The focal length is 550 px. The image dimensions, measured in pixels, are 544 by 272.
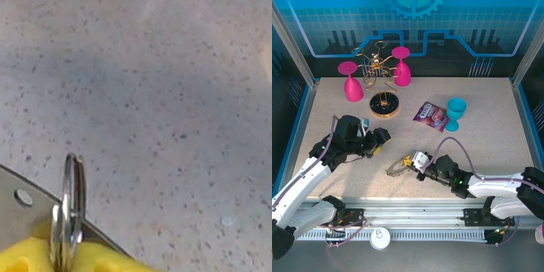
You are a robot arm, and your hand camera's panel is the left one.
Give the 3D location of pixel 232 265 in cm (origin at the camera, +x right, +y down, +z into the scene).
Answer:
(4.9, 6.7, 30.4)

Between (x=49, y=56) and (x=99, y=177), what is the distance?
10.8 centimetres

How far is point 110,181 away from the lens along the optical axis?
0.317 m

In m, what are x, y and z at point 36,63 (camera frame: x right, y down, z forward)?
(-0.068, -0.050, 0.369)

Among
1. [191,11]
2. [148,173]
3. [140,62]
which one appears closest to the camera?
[148,173]

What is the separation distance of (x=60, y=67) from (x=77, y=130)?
2.34 inches

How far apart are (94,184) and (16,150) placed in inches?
1.92

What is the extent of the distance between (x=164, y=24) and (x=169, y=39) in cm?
2.2

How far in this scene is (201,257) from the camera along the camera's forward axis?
30.1 centimetres

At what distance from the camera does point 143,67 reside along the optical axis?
40.1 cm

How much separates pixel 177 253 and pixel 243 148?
102 mm

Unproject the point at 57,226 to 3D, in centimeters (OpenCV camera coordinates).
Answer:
(-1.3, 1.5, 9.2)

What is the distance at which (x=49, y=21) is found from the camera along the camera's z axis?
0.407 m

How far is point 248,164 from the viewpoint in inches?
14.27

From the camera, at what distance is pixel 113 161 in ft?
1.078

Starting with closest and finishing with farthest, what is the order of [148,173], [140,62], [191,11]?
1. [148,173]
2. [140,62]
3. [191,11]

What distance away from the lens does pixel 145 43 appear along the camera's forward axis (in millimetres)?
423

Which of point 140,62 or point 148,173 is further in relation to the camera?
point 140,62

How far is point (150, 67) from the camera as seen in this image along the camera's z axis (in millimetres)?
404

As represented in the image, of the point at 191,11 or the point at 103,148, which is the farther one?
the point at 191,11

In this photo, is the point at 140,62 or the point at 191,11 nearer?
the point at 140,62

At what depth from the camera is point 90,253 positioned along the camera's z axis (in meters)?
0.088

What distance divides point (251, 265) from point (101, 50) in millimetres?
181
